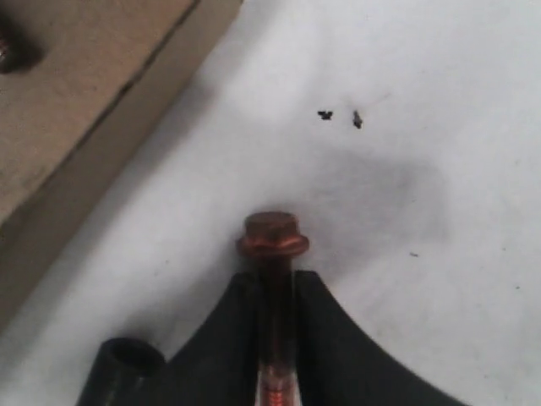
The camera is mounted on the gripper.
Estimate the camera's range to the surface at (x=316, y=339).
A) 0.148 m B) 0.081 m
B
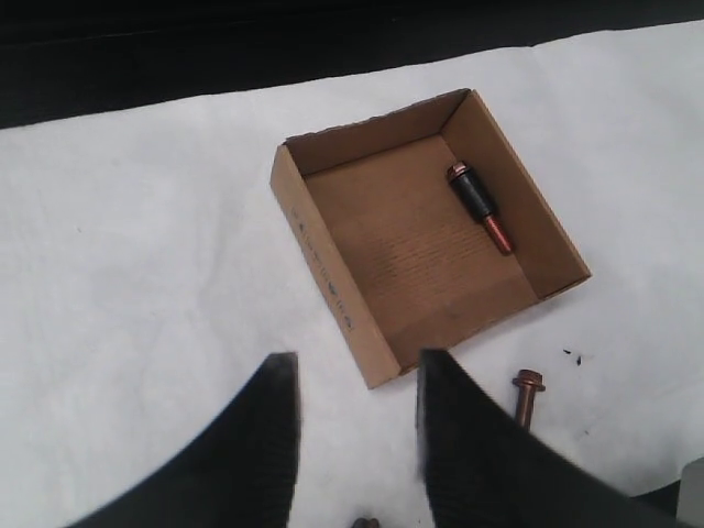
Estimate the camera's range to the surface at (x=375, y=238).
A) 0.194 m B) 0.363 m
B
